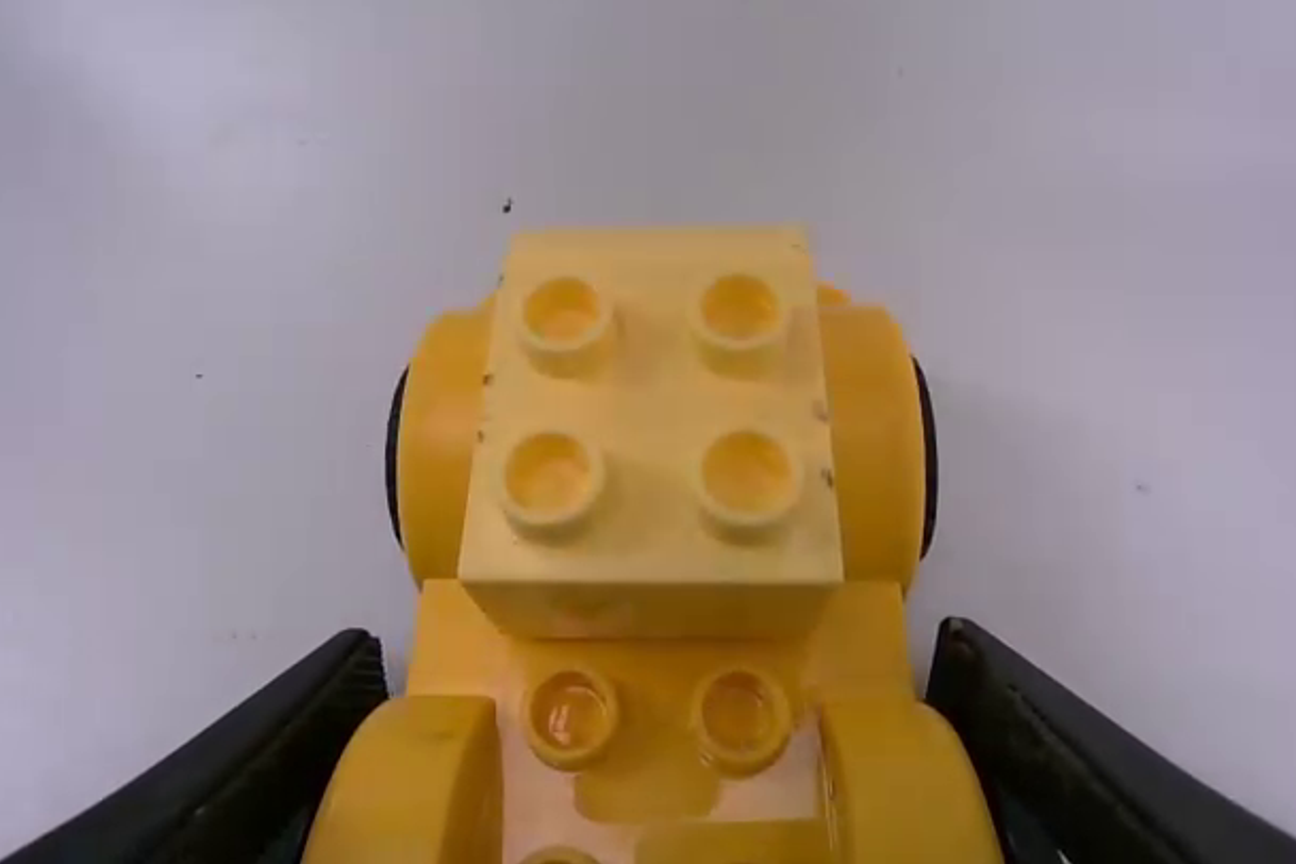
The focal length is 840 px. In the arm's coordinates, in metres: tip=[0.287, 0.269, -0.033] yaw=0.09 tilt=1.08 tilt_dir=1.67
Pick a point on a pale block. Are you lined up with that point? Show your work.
Pale block: at (648, 401)
Spot straight below the gripper: (655, 673)
Offset right in the image: about 0.000 m
Offset up in the image: about 0.015 m
Image right, in the arm's axes = (cos(yaw), sin(yaw)) = (cos(0.09), sin(0.09)) = (0.996, 0.090)
Image up, in the arm's axes = (-sin(yaw), cos(yaw)) = (-0.090, 0.996)
Move = offset right * image right + offset up * image up = 0.000 * (0.996, 0.090) + 0.015 * (-0.090, 0.996) = (-0.001, 0.015) m
Goal = tip + move = (0.287, 0.269) + (-0.001, 0.015) = (0.286, 0.284) m
Length of the move = sqrt((-0.001)^2 + 0.015^2) = 0.015 m
Lined up (within 0.02 m)? 0.015 < 0.02, so yes
